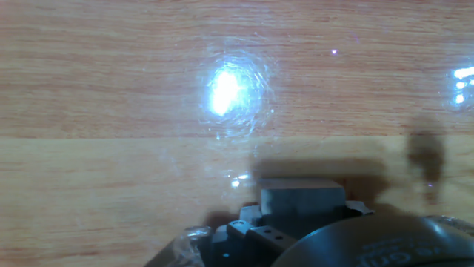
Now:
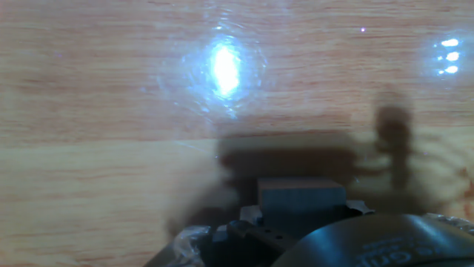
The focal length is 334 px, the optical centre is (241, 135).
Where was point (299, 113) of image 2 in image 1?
[177, 117]
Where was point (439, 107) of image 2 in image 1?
[318, 116]
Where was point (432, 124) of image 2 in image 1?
[310, 133]
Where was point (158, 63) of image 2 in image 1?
[41, 63]
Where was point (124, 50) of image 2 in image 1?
[10, 51]
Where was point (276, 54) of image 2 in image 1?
[155, 58]
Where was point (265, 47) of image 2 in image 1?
[145, 51]
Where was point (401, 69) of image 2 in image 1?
[278, 77]
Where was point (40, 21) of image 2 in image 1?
out of view
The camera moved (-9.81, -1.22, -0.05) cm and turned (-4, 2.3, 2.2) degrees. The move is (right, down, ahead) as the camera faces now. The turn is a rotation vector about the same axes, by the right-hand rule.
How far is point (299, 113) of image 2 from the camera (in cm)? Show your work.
In image 1: (177, 117)
Lens distortion: small
Corrected for the turn = (177, 117) rotated by (4, -2.3, -2.2) degrees = (161, 96)
Shift in x = 161 - 299 = -138 px
Pixels from centre = 161 - 241 = -80 px
Depth = (focal length * move right - pixels from centre * move ahead) / shift = (334 * (-9.81) - (-80) * (-0.05)) / (-138) = (-3276.54 - 4) / (-138) = -3280.54 / (-138) = 23.8 cm
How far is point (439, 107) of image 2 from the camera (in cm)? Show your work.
In image 1: (318, 116)
Lens distortion: small
Corrected for the turn = (318, 116) rotated by (4, -2.3, -2.2) degrees = (303, 90)
Shift in x = 303 - 439 = -136 px
Pixels from centre = 303 - 241 = 62 px
Depth = (focal length * move right - pixels from centre * move ahead) / shift = (334 * (-9.81) - 62 * (-0.05)) / (-136) = (-3276.54 - (-3.1)) / (-136) = -3273.44 / (-136) = 24.1 cm
